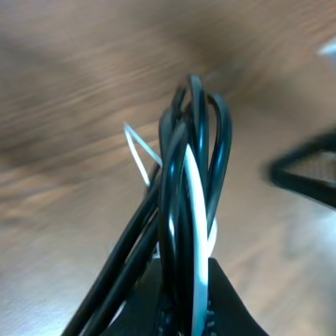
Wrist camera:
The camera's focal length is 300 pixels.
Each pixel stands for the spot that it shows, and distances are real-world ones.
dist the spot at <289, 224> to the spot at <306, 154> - 21.4 cm
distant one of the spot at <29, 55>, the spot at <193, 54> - the spot at <193, 54>
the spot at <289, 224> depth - 40.6 cm
